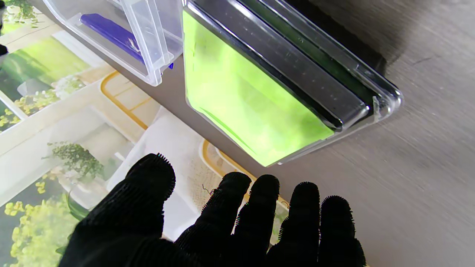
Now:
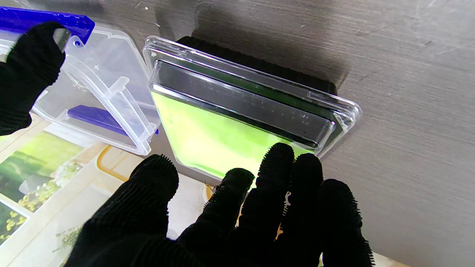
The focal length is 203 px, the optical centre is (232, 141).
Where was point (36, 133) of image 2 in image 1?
[43, 37]
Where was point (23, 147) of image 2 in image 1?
[28, 47]
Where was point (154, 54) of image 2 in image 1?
out of view
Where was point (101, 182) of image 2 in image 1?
[102, 106]
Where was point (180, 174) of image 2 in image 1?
[181, 121]
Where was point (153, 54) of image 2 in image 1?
out of view
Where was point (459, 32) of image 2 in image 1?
out of view
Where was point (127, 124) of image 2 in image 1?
[144, 42]
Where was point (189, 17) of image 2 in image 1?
out of view
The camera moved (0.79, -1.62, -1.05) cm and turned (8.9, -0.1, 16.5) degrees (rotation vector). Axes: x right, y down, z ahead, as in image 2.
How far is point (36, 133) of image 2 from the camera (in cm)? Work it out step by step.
Match in image 1: (43, 37)
Lens distortion: small
Without the rotation = (43, 37) rotated by (-8.9, 0.1, -16.5) degrees = (36, 128)
Disparity in y = 128 - 133 = -5 px, too small to triangulate
Depth ~ 52.4 cm
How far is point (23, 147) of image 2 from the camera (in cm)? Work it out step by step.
Match in image 1: (28, 47)
Lens distortion: small
Without the rotation = (28, 47) rotated by (-8.9, 0.1, -16.5) degrees = (23, 141)
Disparity in y = 141 - 147 = -6 px, too small to triangulate
Depth ~ 49.7 cm
